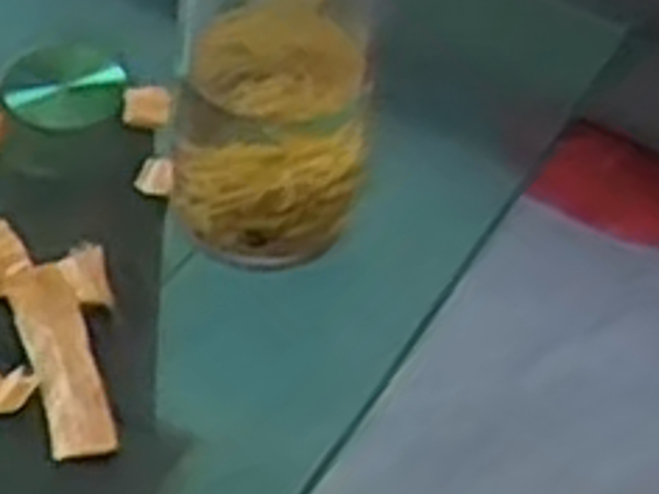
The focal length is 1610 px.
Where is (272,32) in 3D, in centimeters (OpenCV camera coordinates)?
(-2.2, -8.2, 61.5)

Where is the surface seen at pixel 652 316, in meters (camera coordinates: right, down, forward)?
(0.243, 0.053, 1.270)

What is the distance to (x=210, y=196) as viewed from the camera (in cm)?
58.4

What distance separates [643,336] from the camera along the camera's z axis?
1.262m

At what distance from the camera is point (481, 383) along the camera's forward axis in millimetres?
1218

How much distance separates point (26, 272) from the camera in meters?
0.579

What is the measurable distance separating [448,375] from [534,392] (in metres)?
0.079

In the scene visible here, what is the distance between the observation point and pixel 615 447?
1.262 metres

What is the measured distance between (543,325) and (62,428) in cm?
73.7

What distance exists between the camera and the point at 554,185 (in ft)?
4.314

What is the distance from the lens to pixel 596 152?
1.271 meters

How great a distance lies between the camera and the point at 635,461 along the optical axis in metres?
1.265

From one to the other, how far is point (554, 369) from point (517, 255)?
0.313 ft

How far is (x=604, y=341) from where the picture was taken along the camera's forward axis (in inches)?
49.30

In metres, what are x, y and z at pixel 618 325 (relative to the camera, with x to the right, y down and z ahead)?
(0.216, 0.059, 1.256)
